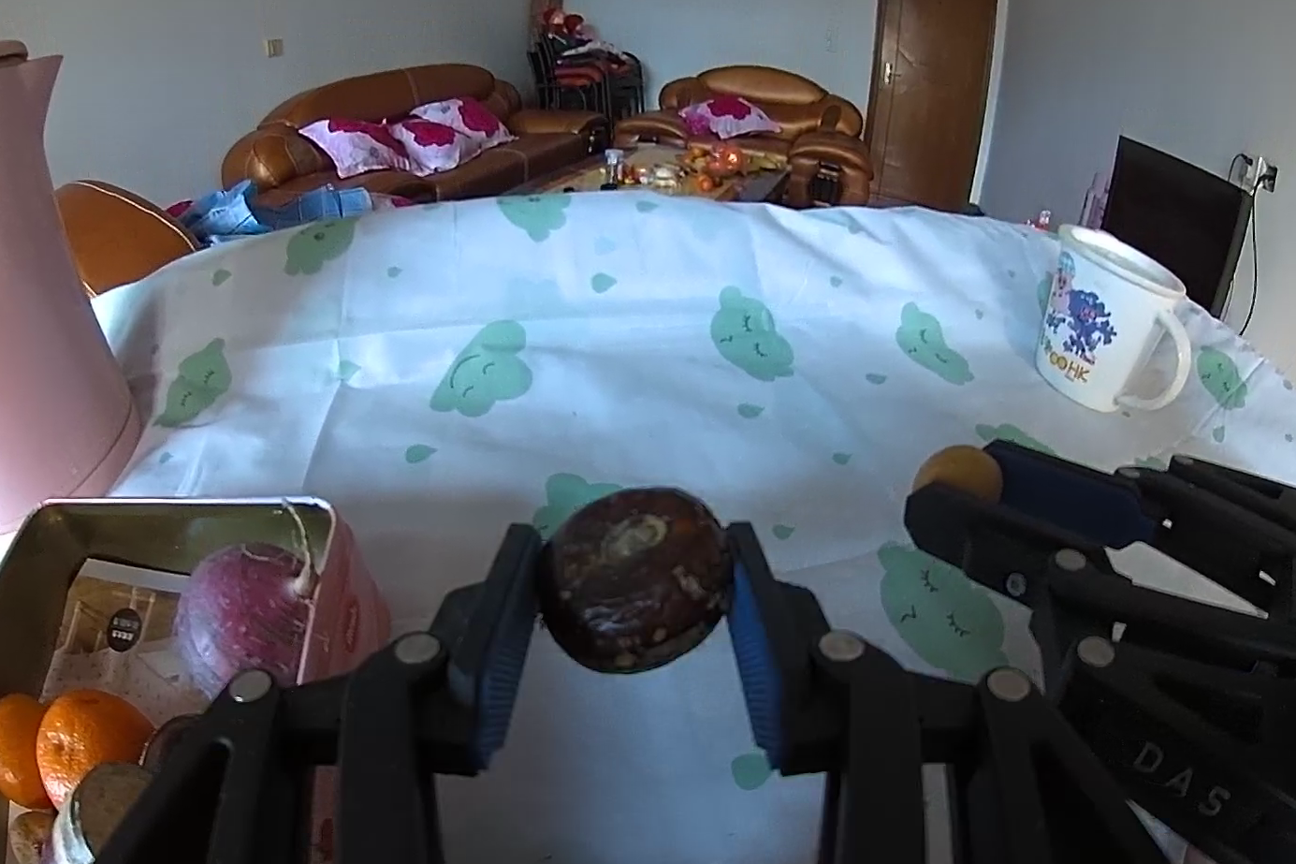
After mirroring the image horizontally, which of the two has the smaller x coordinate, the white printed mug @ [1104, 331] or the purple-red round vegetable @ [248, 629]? the white printed mug
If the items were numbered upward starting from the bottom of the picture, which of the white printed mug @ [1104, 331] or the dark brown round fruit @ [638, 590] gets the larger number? the white printed mug
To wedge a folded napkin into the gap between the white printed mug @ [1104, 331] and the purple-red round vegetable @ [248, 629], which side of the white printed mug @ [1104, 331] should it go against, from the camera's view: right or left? left
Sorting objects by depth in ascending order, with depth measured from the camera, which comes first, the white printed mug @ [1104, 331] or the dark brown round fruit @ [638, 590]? the dark brown round fruit
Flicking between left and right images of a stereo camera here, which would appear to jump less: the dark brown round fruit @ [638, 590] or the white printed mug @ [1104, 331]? the white printed mug
